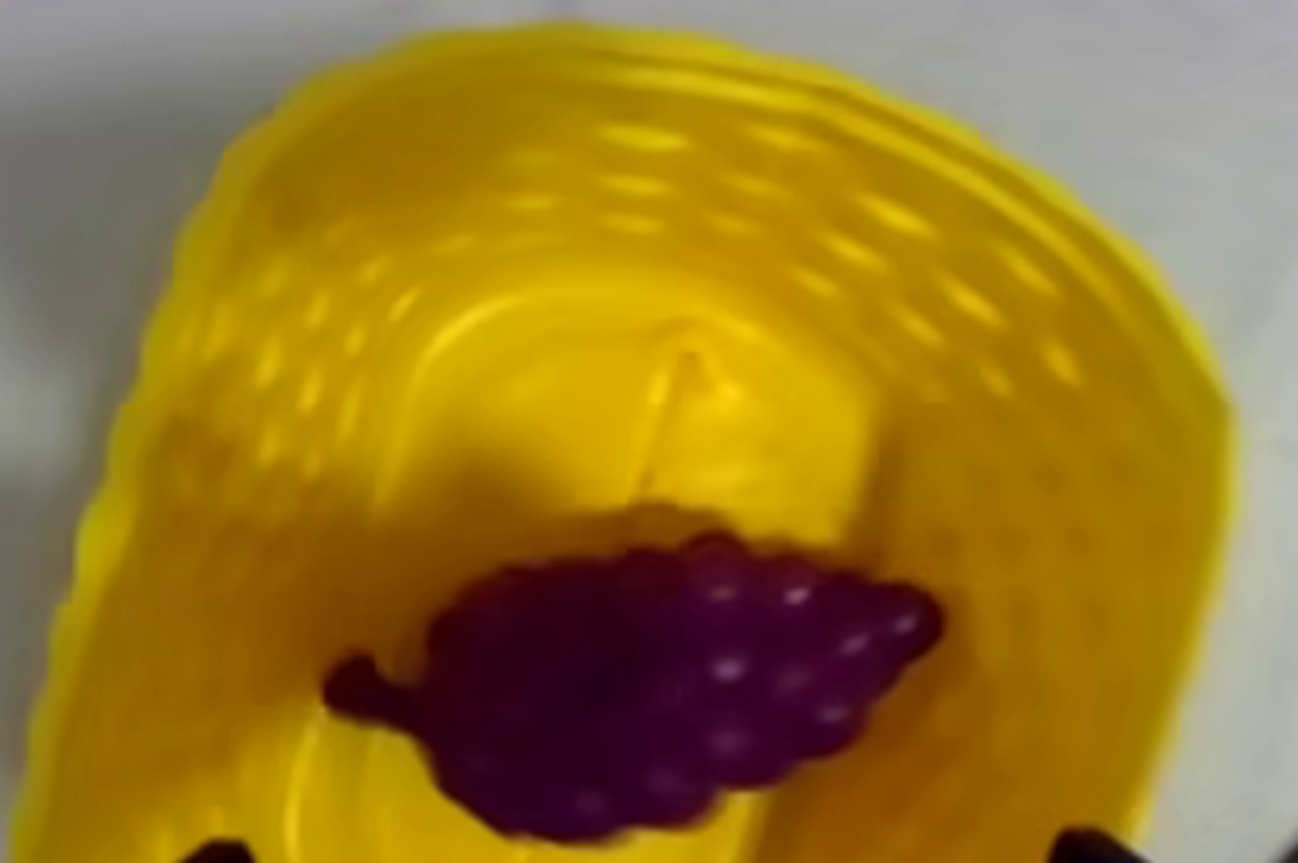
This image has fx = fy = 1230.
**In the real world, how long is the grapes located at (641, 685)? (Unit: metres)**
0.130 m

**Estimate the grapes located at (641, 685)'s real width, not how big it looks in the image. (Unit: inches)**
2.4 in

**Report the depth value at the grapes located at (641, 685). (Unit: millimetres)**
257 mm

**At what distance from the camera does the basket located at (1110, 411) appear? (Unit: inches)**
9.0 in

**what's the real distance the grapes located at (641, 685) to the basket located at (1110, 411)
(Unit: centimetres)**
11.3 cm

